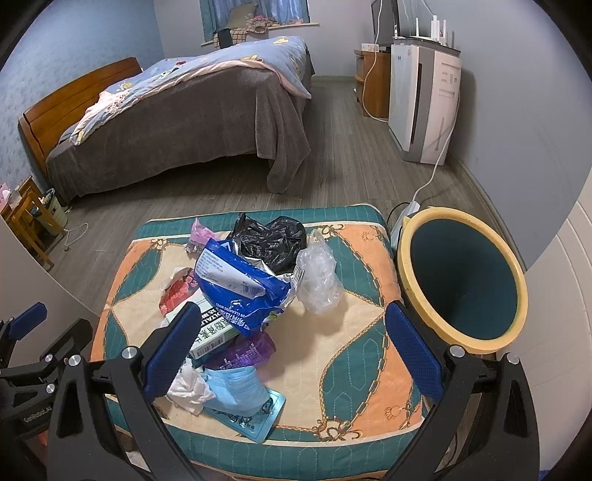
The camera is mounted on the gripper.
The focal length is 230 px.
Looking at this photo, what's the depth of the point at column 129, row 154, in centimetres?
83.8 cm.
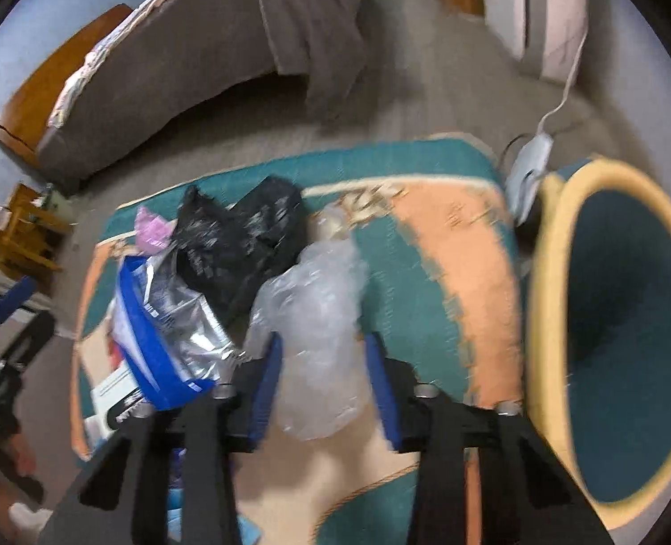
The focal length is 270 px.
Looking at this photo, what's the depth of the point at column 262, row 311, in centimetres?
12.9 cm.
